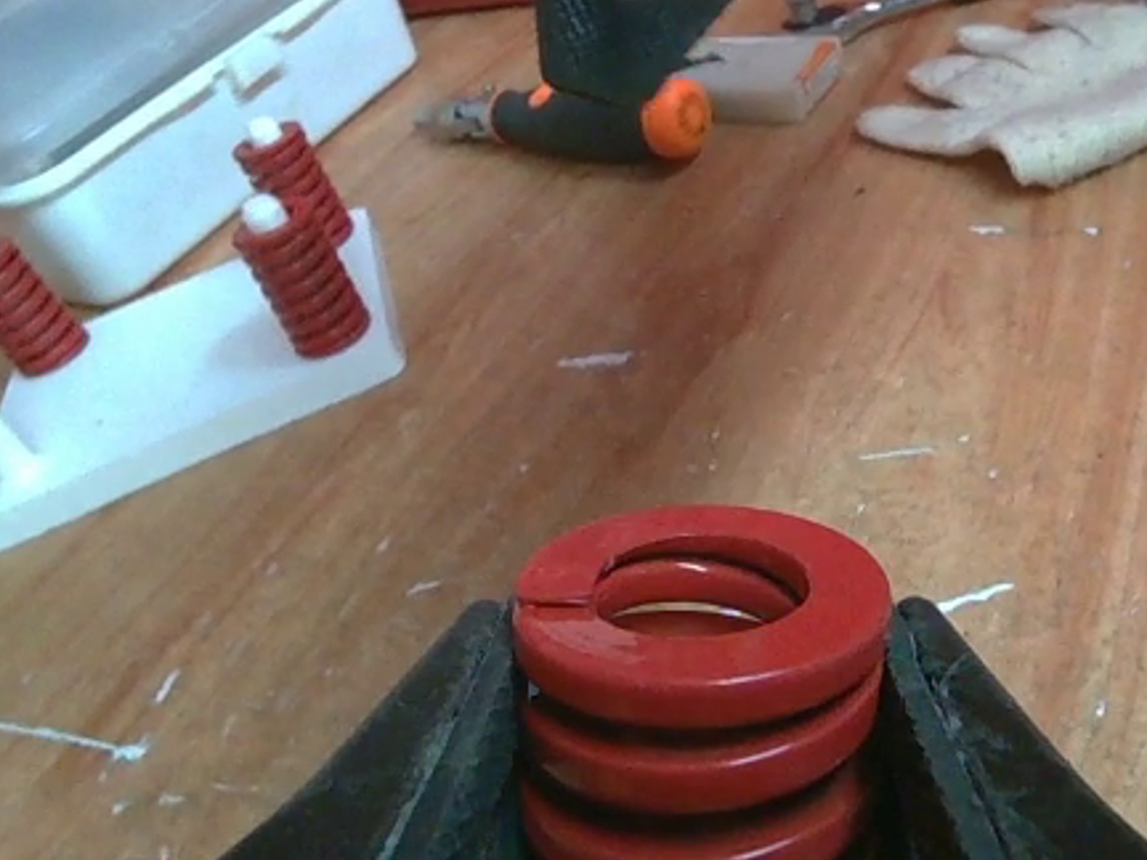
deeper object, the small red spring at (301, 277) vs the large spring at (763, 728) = The small red spring.
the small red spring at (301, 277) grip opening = 2.8 cm.
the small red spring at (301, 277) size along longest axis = 6.2 cm.
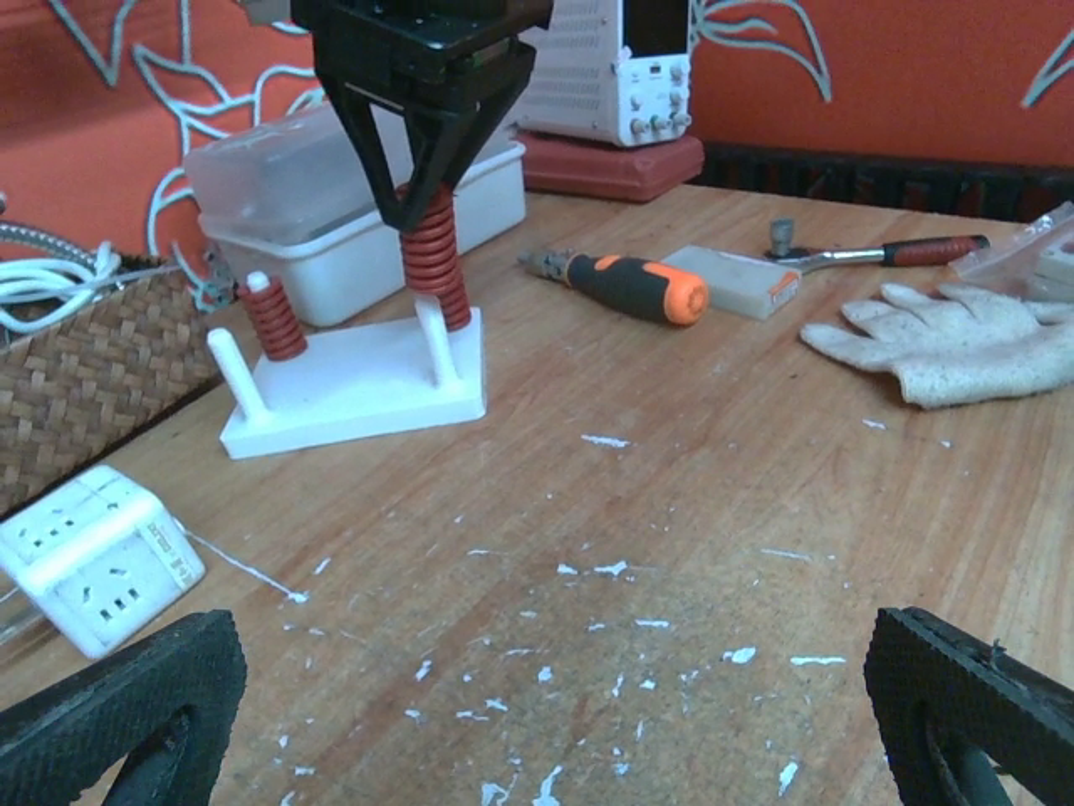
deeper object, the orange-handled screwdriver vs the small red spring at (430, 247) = The orange-handled screwdriver.
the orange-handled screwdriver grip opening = 3.6 cm.
